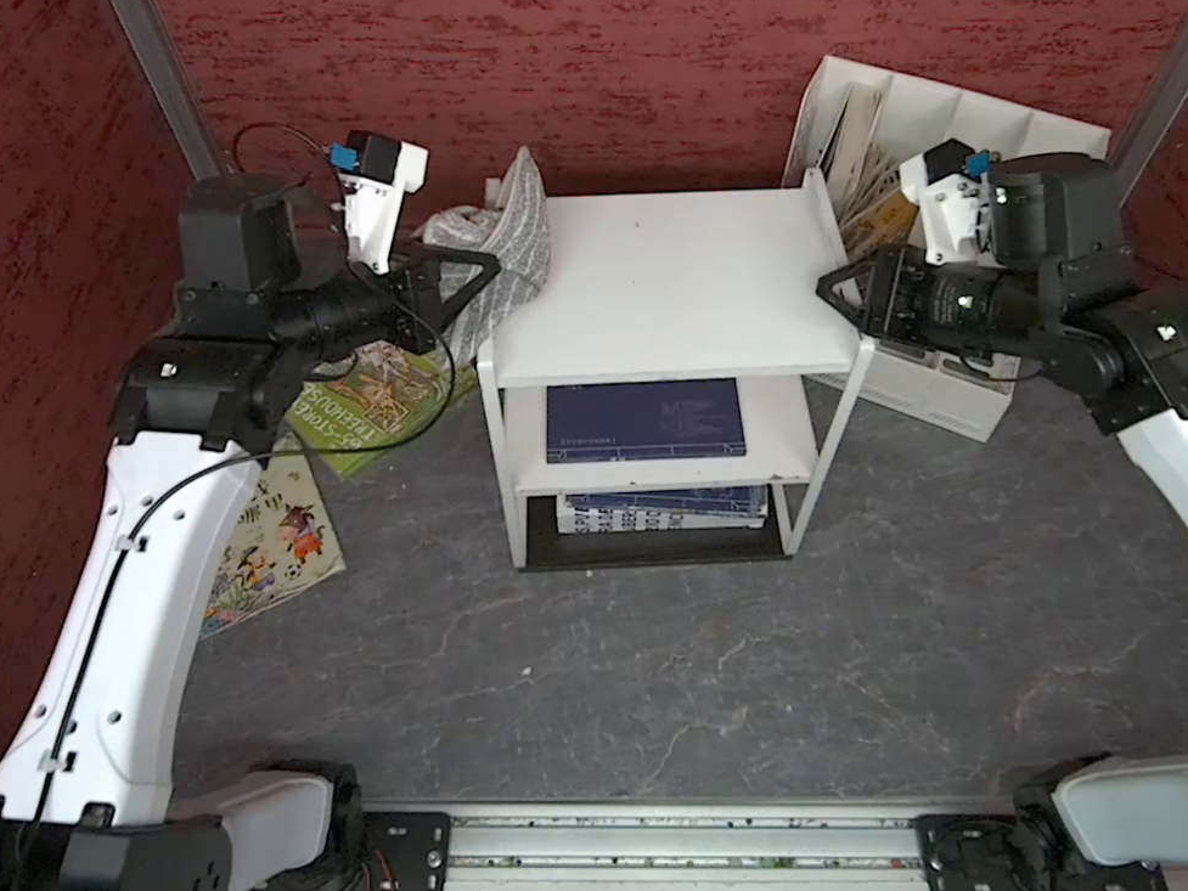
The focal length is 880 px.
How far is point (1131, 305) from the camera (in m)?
0.48
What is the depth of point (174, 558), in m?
0.43
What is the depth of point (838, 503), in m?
0.98
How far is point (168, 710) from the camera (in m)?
0.43
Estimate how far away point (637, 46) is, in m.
1.04
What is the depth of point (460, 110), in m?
1.11
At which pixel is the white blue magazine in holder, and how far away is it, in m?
(842, 102), 1.038 m
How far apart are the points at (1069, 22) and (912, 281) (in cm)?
61.0
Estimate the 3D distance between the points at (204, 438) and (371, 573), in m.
0.51
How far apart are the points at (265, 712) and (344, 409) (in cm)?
32.6
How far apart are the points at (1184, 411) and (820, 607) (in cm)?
52.7
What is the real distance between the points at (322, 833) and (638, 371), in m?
0.41
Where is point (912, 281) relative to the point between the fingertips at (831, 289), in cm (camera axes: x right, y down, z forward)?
3.2, -0.3, -10.0
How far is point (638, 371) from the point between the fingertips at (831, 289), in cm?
17.0
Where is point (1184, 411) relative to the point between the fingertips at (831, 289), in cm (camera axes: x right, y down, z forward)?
11.8, 6.9, -25.7
